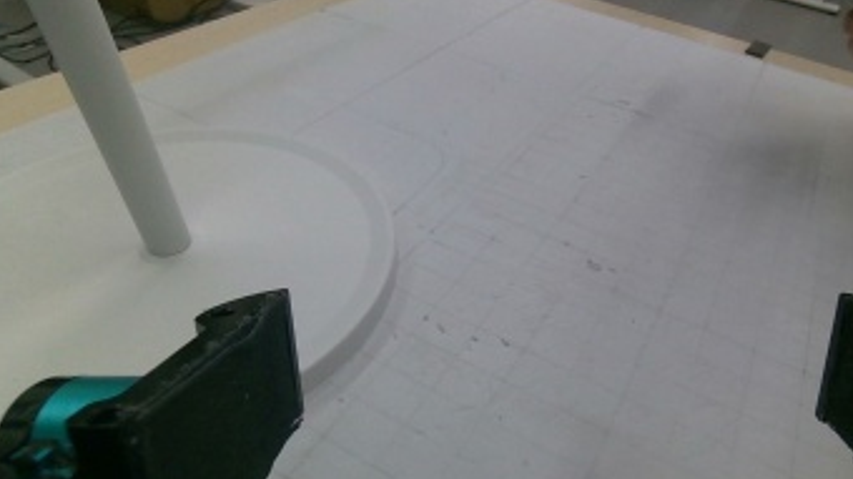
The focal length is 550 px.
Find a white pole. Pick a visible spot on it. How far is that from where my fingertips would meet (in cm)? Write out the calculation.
Where the fingertips would meet: pixel (550, 319), depth ≈ 11.4 cm
White pole: pixel (159, 209), depth ≈ 23.3 cm
Ahead = object depth - fingertip depth = 23.3 - 11.4 = 11.9 cm
Right of the fingertips ≈ -15.8 cm
Down from the fingertips ≈ -4.0 cm
Distance = sqrt(ahead^2 + right^2 + down^2) = sqrt(11.9^2 + (-15.8)^2 + (-4.0)^2) = 20.2 cm
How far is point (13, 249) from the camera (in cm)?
24.0
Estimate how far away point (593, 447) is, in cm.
21.5
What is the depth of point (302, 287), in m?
0.244
